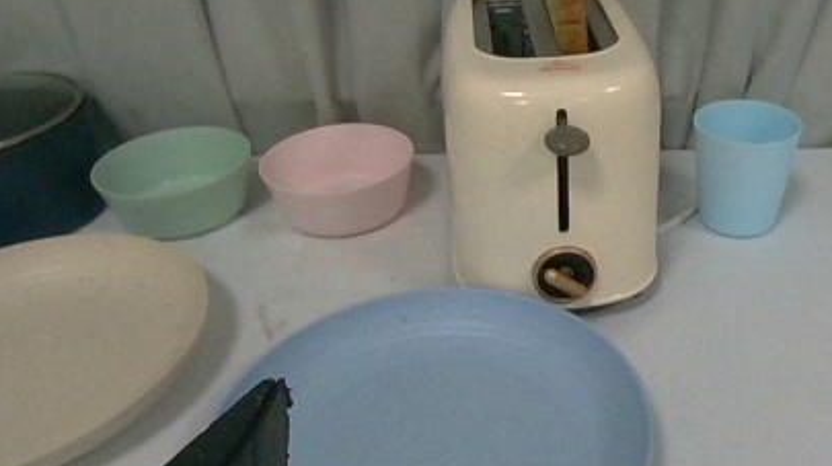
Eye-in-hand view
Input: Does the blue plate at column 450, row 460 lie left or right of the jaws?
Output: left
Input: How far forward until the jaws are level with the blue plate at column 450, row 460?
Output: 8.7 in
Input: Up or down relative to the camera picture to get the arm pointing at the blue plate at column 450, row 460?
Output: down
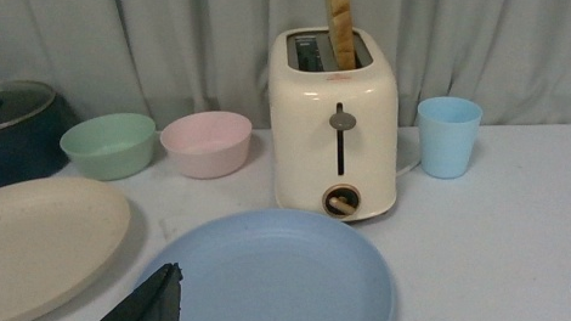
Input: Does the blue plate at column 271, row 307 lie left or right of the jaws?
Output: left
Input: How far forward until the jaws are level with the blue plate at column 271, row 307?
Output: 8.9 in
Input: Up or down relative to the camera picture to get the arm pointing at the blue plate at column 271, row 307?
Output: down
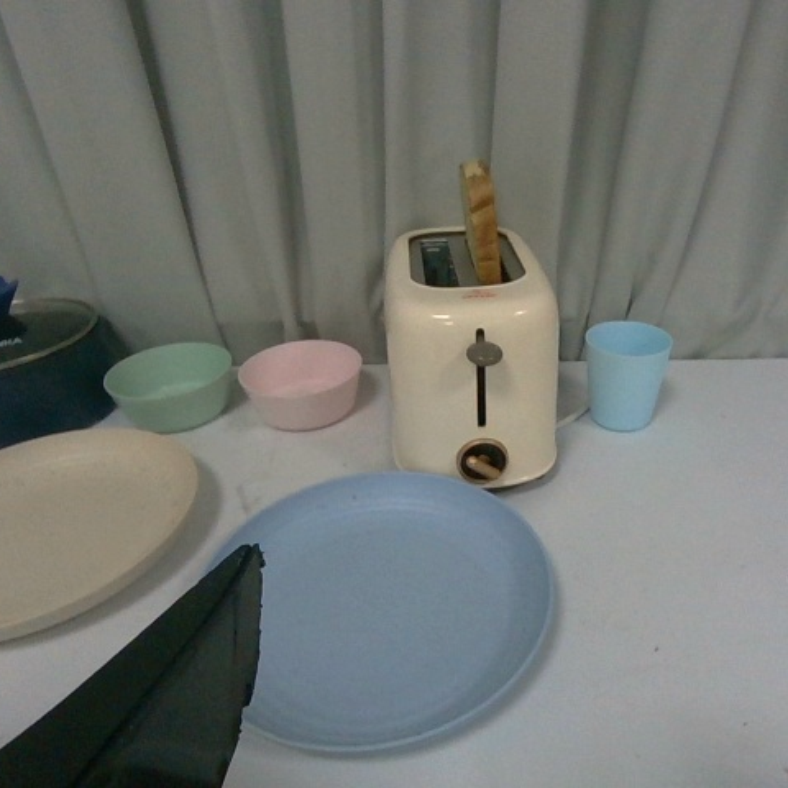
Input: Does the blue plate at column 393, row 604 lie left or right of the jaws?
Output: left
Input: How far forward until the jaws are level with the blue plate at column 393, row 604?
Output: 8.8 in
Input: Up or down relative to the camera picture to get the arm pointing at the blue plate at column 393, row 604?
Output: down
